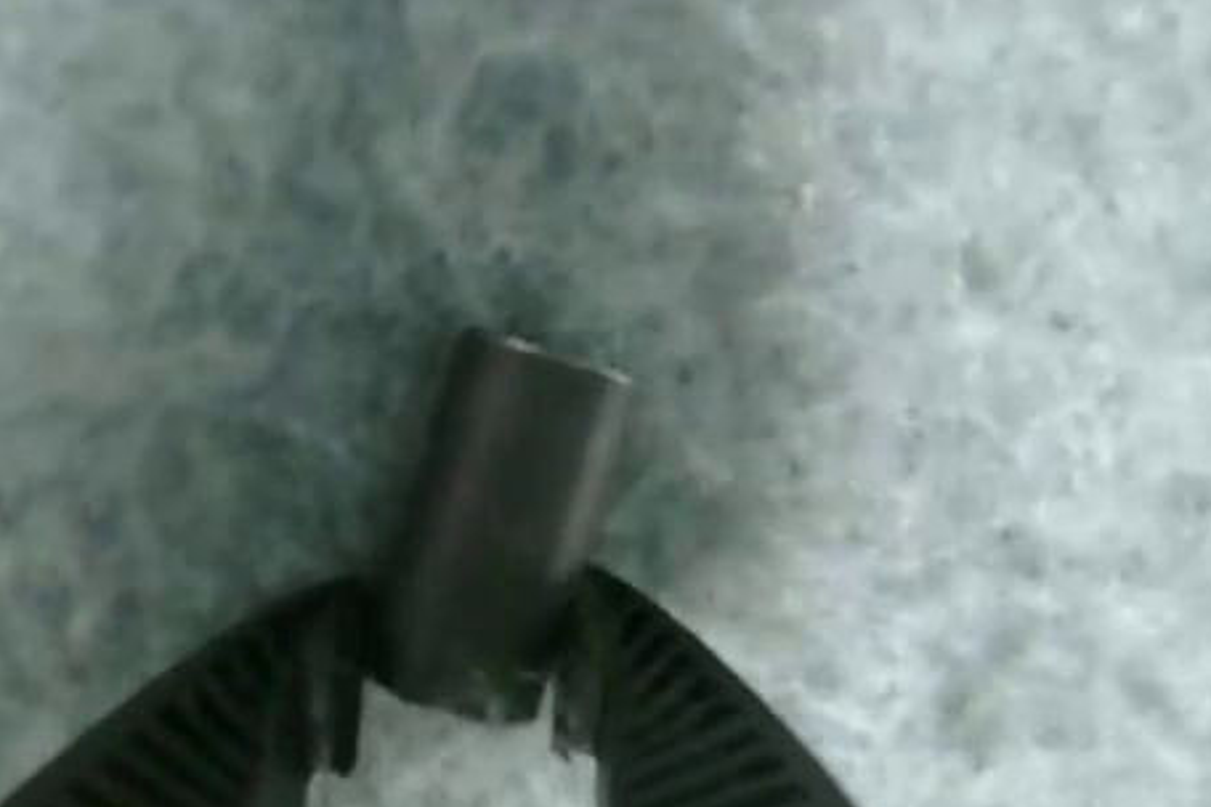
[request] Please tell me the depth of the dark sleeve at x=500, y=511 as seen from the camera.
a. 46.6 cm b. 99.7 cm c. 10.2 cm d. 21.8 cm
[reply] c
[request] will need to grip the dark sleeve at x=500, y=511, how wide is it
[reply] 1.6 cm
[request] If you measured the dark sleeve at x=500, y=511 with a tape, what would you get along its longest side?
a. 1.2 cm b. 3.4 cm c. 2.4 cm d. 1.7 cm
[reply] b
